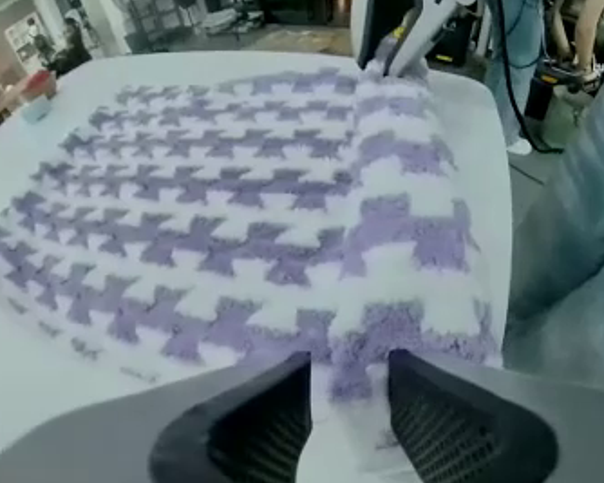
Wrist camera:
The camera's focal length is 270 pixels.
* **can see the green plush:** no
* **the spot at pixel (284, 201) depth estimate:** 21.6 cm
